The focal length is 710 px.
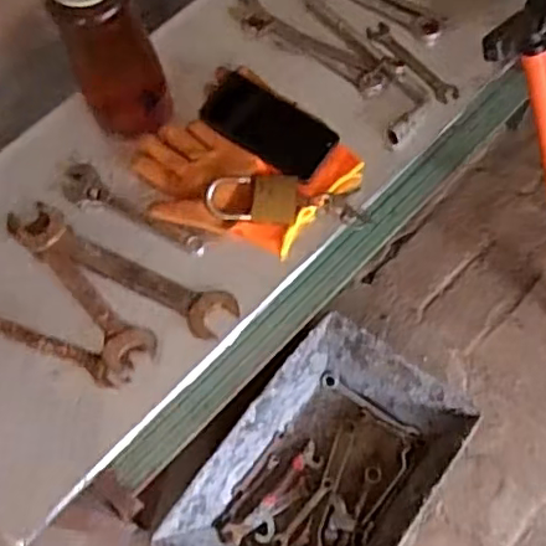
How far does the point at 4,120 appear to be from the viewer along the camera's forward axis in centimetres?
105.3

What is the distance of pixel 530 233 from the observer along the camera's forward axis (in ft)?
4.415

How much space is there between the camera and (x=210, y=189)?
82.0cm

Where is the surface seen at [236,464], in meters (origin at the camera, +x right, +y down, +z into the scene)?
(-0.060, 0.320, 1.183)

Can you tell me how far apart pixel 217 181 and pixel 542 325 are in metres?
0.775

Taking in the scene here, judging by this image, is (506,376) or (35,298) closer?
(35,298)

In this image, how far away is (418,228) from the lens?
1.372m

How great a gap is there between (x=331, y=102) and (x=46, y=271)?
1.332ft

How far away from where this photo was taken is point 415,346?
1.282 metres

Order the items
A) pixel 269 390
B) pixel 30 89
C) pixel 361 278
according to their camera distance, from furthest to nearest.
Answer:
pixel 361 278
pixel 269 390
pixel 30 89

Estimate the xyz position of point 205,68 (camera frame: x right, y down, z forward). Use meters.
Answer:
(-0.086, -0.260, 0.909)

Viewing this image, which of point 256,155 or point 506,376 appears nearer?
point 256,155

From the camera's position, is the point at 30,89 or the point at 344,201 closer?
the point at 344,201

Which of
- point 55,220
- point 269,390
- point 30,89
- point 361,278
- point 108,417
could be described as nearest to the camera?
point 108,417

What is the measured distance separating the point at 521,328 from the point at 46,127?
902 millimetres

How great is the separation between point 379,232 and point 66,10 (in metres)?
0.649

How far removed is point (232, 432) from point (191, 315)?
42.1 centimetres

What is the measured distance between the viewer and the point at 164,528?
1113 mm

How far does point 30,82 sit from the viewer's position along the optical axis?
1046mm

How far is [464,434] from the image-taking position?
1.124 meters

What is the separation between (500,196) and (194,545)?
2.813ft

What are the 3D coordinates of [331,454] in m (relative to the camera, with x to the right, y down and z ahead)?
(0.101, 0.311, 1.204)

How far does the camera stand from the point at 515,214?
1364mm
